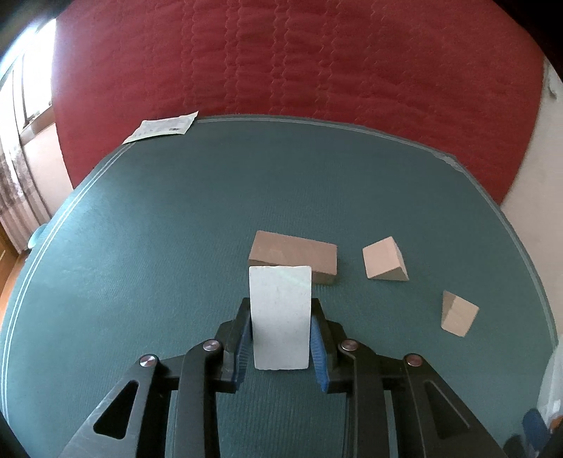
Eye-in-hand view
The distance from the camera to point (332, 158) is 11.0 inches.
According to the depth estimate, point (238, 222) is 7.3 inches from the camera.
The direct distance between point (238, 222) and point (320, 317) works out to 4.6 inches.
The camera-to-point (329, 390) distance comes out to 2.6 inches.
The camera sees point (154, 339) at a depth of 4.4 inches.
